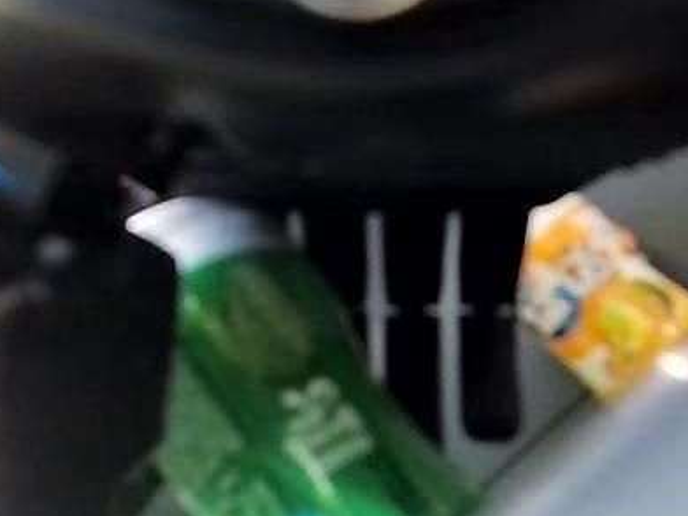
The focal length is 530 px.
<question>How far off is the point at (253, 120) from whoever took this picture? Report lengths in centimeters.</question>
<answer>5.8</answer>
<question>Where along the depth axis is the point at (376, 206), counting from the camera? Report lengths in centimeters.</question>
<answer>9.0</answer>
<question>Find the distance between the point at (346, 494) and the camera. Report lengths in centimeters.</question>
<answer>6.5</answer>
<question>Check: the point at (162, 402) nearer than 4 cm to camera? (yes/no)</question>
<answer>No.</answer>
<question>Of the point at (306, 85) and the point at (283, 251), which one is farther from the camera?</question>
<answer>point at (283, 251)</answer>
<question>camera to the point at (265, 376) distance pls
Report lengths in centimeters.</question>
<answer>7.4</answer>
